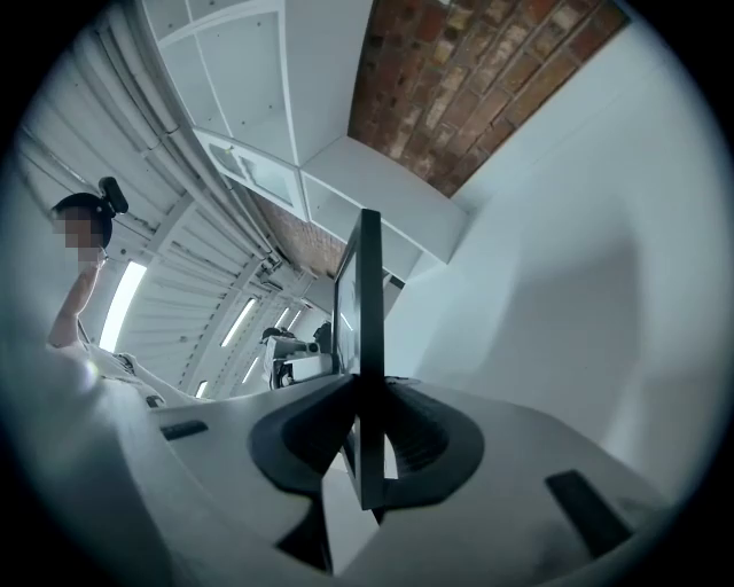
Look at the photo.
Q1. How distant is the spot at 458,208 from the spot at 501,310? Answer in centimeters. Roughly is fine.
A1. 44 centimeters.

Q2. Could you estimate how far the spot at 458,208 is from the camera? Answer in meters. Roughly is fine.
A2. 0.50 meters.

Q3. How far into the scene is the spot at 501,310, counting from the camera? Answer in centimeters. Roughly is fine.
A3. 21 centimeters.

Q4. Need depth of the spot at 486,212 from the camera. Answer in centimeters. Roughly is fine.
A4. 38 centimeters.

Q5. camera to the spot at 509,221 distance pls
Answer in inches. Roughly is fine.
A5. 11 inches.

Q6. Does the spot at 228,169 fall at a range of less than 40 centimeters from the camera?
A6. No.

